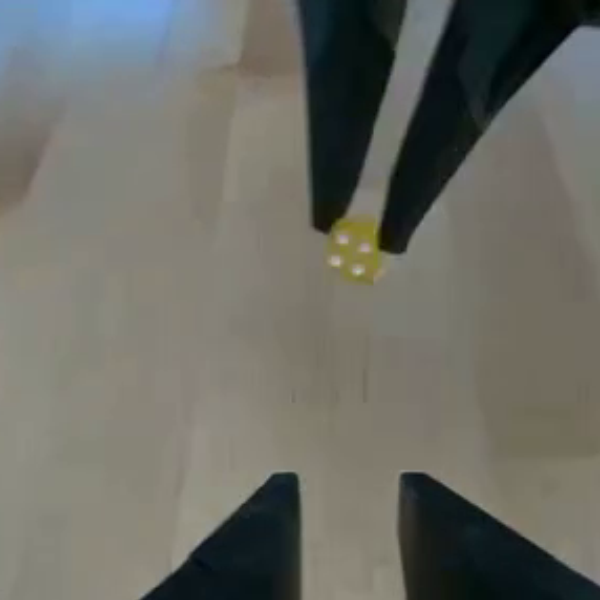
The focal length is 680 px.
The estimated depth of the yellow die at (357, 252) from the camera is 0.185 metres.
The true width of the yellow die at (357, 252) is 0.015 metres.
